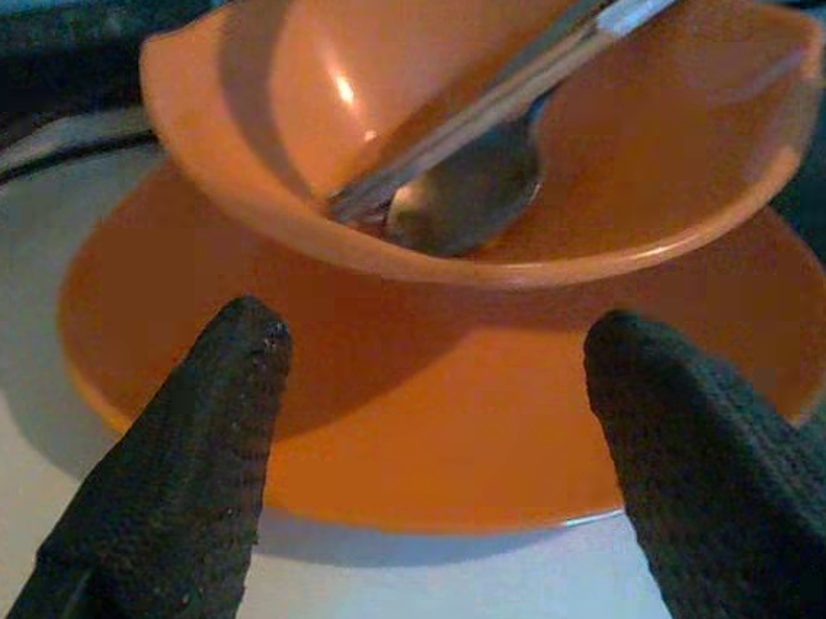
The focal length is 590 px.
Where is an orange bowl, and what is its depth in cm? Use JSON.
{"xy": [282, 64], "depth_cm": 22.0}
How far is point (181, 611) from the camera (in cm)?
6.1
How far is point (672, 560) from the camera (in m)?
0.074
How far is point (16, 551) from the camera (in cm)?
15.1
